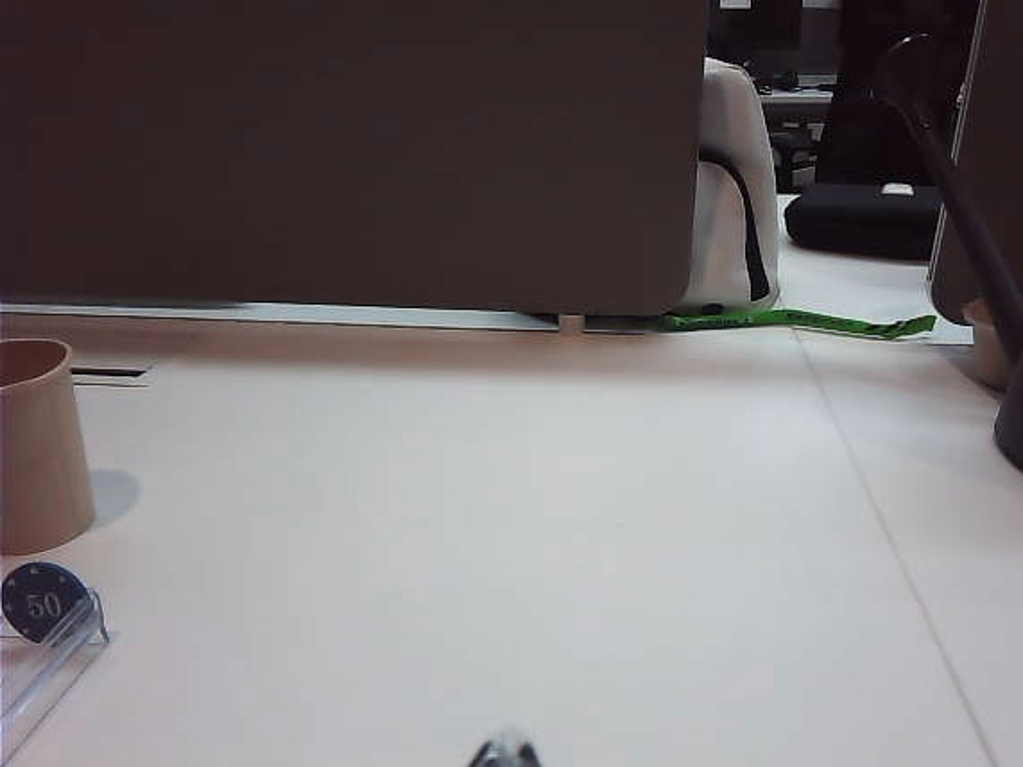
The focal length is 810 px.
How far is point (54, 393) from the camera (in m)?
0.395
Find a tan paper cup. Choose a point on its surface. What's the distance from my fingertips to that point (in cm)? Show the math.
Where the fingertips would meet: at (507, 744), depth ≈ 9.6 cm
Tan paper cup: at (45, 484), depth ≈ 40.6 cm
Ahead = object depth − fingertip depth = 40.6 − 9.6 = 31.0 cm
Right of the fingertips ≈ -25.8 cm
Down from the fingertips ≈ -0.9 cm
Straight-line distance = √(ahead² + right² + down²) = √(31.0² + (-25.8)² + (-0.9)²) = 40.3 cm
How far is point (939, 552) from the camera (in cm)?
42.3
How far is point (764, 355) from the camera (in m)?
0.684
